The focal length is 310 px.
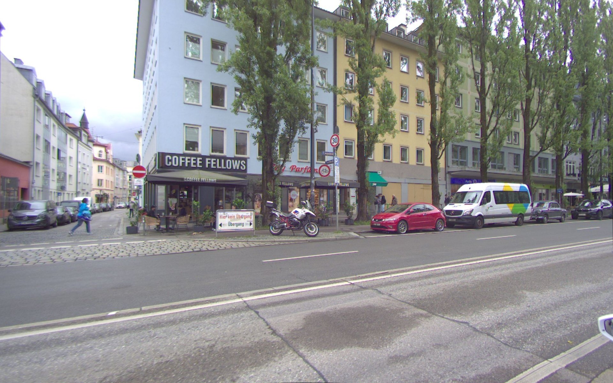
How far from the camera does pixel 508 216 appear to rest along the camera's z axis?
62.6ft

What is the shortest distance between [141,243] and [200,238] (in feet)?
6.12

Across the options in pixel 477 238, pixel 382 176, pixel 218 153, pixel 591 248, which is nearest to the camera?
pixel 591 248

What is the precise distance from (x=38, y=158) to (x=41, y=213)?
65.4 feet

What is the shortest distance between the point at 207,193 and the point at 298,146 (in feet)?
26.6

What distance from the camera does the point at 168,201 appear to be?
71.5ft

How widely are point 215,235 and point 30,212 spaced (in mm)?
15047

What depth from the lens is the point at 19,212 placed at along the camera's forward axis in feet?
61.0

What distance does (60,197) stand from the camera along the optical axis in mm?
45600

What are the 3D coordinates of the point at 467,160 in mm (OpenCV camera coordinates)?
(17997, -3643, 35541)

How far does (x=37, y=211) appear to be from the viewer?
62.5 ft

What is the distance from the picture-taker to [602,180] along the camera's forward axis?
146ft

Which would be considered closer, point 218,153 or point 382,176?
point 218,153

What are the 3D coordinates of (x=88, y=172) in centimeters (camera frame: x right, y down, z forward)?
(-4357, -399, 6208)

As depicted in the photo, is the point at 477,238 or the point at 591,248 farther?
the point at 477,238

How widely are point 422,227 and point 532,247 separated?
8.01 meters

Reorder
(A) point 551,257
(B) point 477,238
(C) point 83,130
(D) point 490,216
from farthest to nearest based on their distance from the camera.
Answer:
(C) point 83,130 > (D) point 490,216 > (B) point 477,238 > (A) point 551,257

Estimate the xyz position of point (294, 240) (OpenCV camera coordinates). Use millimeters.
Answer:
(-526, 1656, 11656)

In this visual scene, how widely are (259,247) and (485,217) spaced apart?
46.4 feet

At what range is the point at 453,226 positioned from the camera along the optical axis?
16.5 m

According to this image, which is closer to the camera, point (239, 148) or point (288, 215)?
point (288, 215)

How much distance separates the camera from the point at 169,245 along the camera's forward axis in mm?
9868

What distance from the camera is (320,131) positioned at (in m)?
25.9
